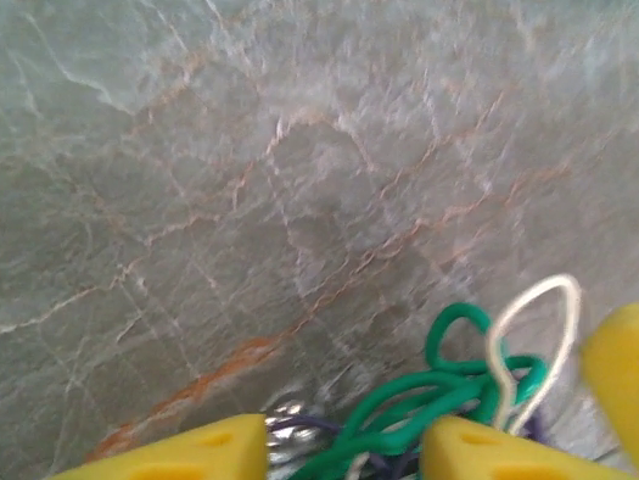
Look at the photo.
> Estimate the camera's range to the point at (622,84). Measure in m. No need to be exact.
Depth: 0.16 m.
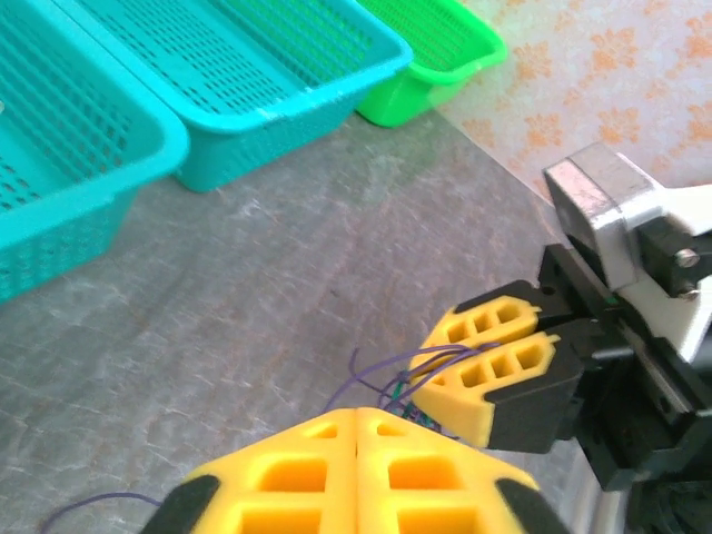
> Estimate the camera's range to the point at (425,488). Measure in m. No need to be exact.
Depth: 0.07 m.
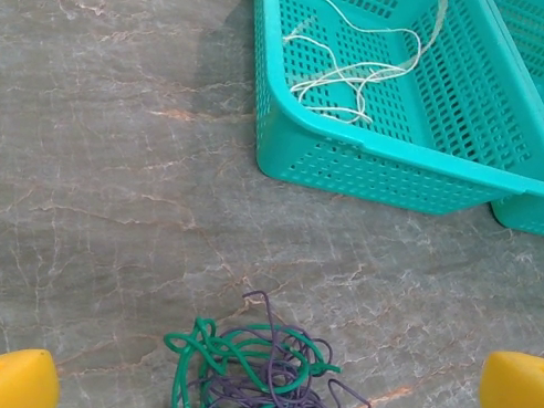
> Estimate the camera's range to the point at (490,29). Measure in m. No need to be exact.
Depth: 0.44 m.
